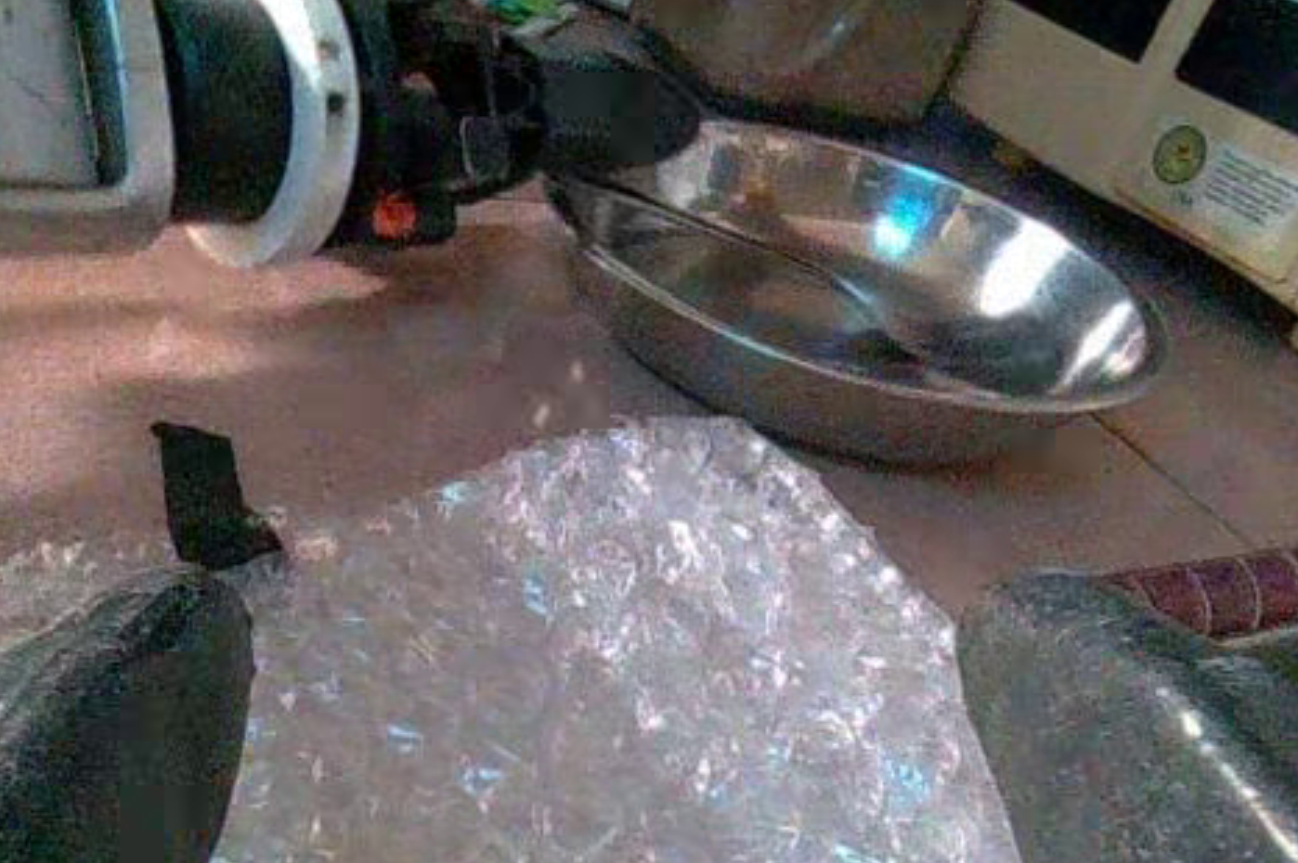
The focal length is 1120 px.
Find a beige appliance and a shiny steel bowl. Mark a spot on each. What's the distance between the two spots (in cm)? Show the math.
Beige appliance: pixel (1229, 62), depth ~ 36.3 cm
Shiny steel bowl: pixel (828, 290), depth ~ 33.4 cm
Difference in the image plane ~ 16.2 cm
Depth difference = 36.3 - 33.4 = 2.9 cm
Total distance = sqrt(difference in the image plane**2 + depth difference**2) = sqrt(16.2**2 + 2.9**2) = 16.5 cm
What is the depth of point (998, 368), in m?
0.309
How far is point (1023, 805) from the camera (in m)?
0.089
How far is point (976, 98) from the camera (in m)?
0.462
